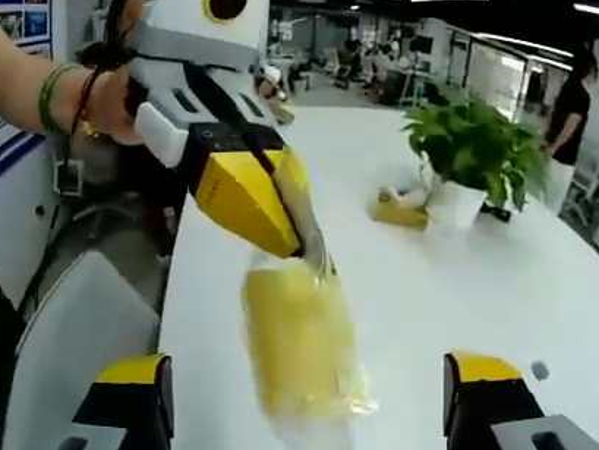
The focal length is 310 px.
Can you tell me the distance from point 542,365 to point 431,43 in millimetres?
6011

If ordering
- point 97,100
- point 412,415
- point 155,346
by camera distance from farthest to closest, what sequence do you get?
point 155,346 → point 412,415 → point 97,100

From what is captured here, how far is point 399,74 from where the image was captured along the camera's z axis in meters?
4.97

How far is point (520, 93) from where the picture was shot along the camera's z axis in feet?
14.08

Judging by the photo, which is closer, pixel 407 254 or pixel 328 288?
pixel 328 288

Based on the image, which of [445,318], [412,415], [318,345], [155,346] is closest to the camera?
[318,345]

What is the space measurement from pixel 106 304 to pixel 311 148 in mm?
915

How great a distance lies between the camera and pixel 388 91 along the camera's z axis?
5160 millimetres

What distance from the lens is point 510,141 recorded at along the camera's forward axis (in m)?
0.54

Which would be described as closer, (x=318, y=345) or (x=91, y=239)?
(x=318, y=345)

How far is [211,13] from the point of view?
5.29 inches

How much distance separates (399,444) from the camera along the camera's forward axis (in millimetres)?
306

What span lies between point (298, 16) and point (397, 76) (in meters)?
2.30

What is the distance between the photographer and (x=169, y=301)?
19.39 inches

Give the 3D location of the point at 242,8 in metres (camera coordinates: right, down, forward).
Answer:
(-0.033, -0.122, 0.141)

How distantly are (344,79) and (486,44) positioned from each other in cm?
295.8

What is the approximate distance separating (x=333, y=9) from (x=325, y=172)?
228.74 inches

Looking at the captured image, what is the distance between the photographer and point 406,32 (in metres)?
5.00

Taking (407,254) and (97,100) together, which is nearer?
(97,100)

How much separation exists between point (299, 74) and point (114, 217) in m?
4.47

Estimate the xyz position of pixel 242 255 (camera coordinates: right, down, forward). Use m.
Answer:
(-0.114, 0.061, 0.607)

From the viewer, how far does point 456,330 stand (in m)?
0.46

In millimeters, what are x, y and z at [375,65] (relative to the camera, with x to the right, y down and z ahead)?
(1428, -3038, 5191)
